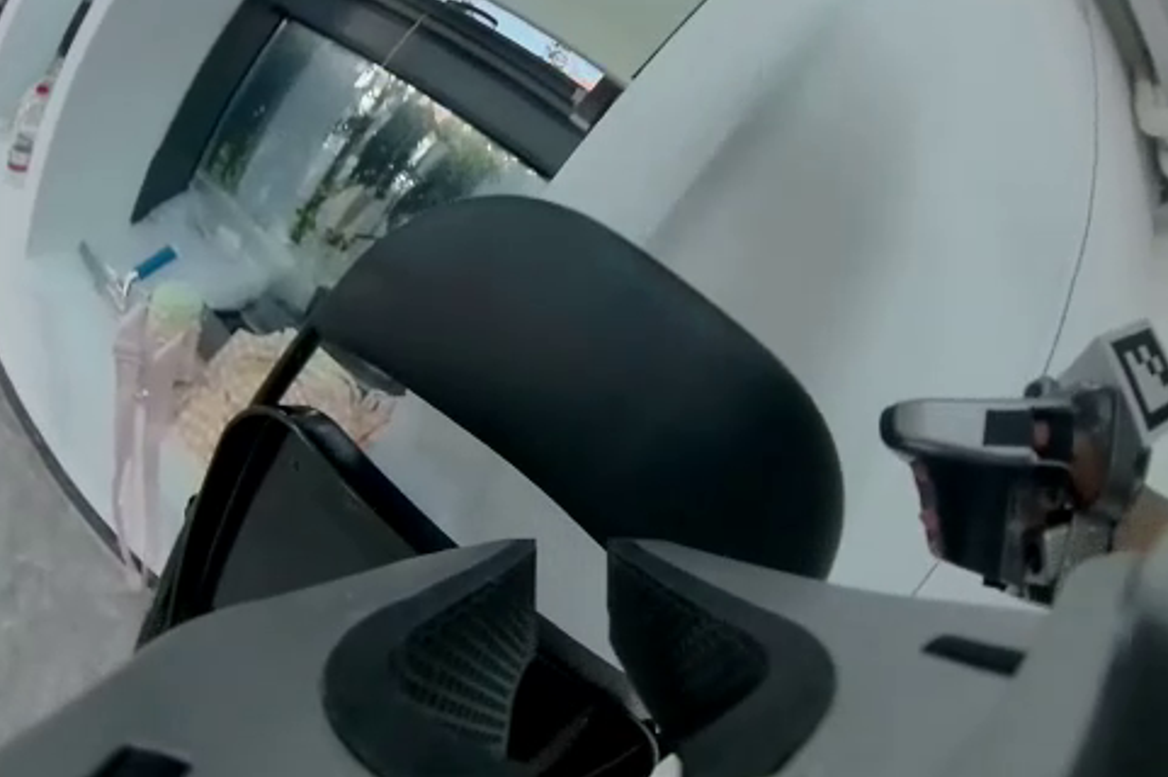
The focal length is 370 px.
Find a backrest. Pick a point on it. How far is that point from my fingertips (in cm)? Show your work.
Where the fingertips would meet: at (599, 528), depth ≈ 11.0 cm
Backrest: at (528, 321), depth ≈ 25.3 cm
Ahead = object depth − fingertip depth = 25.3 − 11.0 = 14.3 cm
Right of the fingertips ≈ -4.0 cm
Down from the fingertips ≈ -8.0 cm
Distance = √(ahead² + right² + down²) = √(14.3² + (-4.0)² + (-8.0)²) = 16.9 cm
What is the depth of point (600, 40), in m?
0.420
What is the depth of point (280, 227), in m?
0.611
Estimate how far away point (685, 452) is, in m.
0.237
